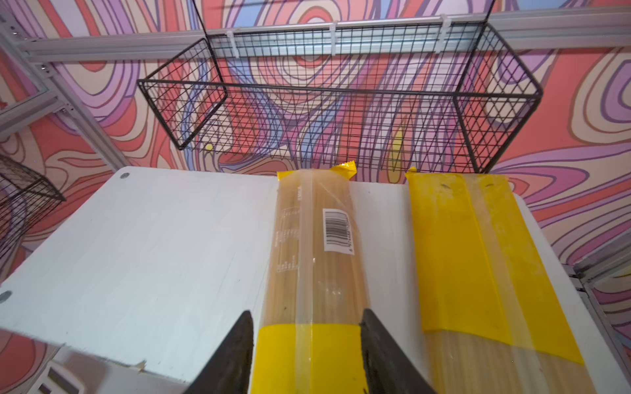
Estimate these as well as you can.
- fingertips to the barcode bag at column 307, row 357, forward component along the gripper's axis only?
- Approximately 1.3 centimeters.
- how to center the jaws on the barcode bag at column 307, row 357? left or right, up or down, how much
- Needs 0.4 centimeters to the right and 4.7 centimeters down to point at the barcode bag at column 307, row 357.
